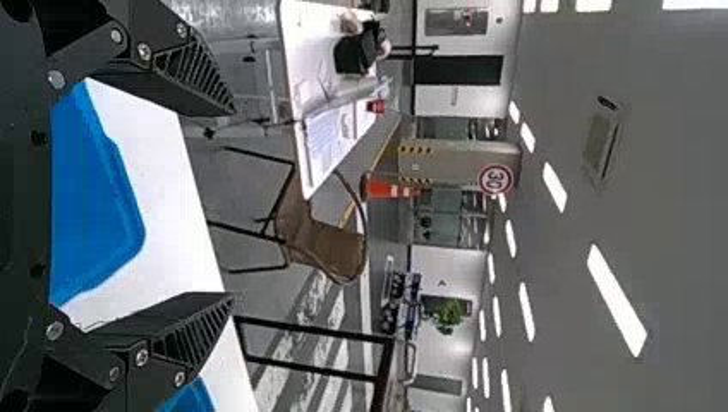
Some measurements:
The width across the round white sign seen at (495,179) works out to 43.8 cm.
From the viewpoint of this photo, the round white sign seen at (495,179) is 489.5 cm away.
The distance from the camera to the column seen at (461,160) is 815.2 cm.
